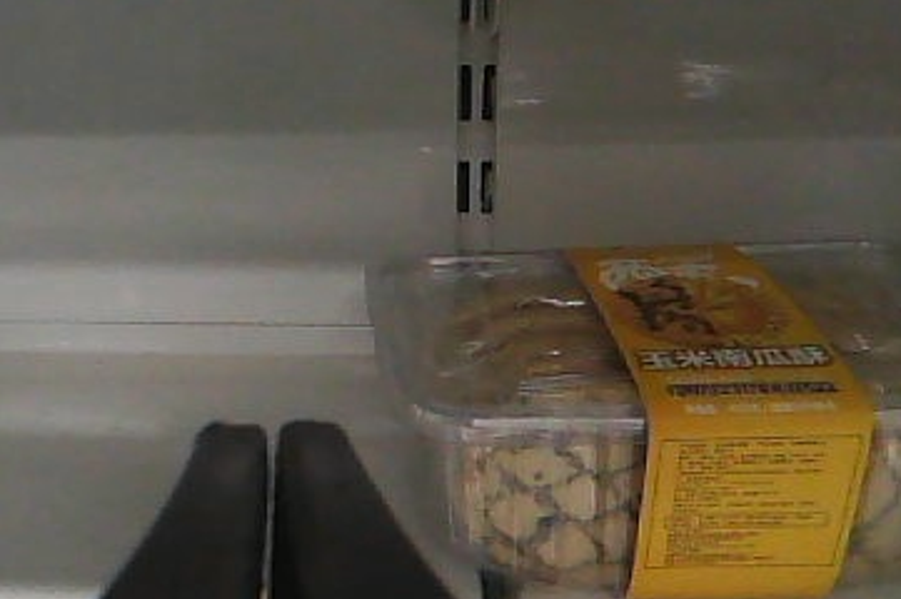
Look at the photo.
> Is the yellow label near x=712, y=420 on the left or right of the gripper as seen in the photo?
Right.
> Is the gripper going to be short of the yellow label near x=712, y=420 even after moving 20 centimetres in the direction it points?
Yes.
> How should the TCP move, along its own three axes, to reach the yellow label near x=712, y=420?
Right by 14.5 centimetres, down by 14.3 centimetres and forward by 25.1 centimetres.
